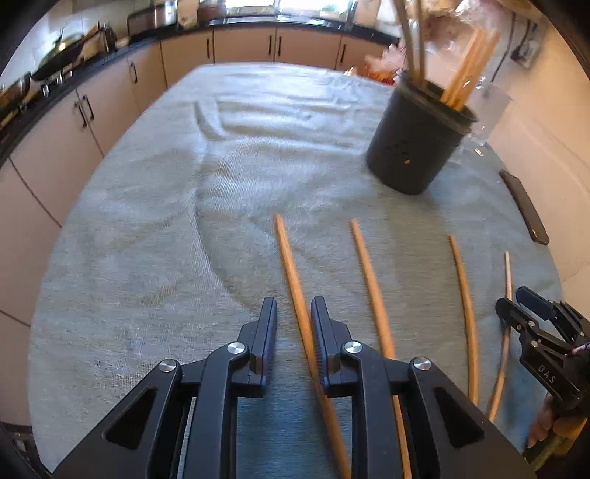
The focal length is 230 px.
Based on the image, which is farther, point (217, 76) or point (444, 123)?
point (217, 76)

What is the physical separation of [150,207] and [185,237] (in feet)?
0.155

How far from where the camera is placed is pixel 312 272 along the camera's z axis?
0.474ft

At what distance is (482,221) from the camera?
0.656 feet

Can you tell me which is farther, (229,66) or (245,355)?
(229,66)

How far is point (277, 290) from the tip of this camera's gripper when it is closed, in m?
0.013

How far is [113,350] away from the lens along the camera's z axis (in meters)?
0.097

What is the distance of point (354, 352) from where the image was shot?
2.97 inches

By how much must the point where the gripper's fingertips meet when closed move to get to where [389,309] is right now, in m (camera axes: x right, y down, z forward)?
(0.064, 0.008, 0.007)

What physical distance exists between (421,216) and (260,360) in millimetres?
184

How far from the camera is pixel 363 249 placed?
157 millimetres

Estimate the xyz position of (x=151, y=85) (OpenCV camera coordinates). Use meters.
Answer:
(-0.835, -0.943, 0.883)

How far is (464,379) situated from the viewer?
0.363 feet

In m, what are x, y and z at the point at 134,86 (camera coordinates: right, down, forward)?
(-0.830, -0.834, 0.740)

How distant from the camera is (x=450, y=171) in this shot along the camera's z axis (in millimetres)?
239

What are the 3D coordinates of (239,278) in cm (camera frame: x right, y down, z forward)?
(-3.3, 2.0, 13.6)

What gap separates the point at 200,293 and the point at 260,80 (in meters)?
0.356

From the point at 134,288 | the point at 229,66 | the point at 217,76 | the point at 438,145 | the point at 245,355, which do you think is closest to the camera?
the point at 245,355

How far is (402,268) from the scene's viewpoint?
154 mm

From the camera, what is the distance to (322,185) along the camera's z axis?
0.186m

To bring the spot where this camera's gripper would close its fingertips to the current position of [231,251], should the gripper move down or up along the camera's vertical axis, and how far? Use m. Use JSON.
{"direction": "up", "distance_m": 0.031}

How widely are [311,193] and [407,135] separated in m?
0.095

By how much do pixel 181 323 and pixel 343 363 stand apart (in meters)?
0.094

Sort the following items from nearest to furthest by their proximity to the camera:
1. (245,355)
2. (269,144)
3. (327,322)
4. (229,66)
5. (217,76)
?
(245,355) < (327,322) < (269,144) < (217,76) < (229,66)

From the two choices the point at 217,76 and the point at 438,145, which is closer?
the point at 438,145

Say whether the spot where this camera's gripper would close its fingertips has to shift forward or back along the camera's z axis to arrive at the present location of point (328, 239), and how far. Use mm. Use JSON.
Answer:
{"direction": "forward", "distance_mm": 28}
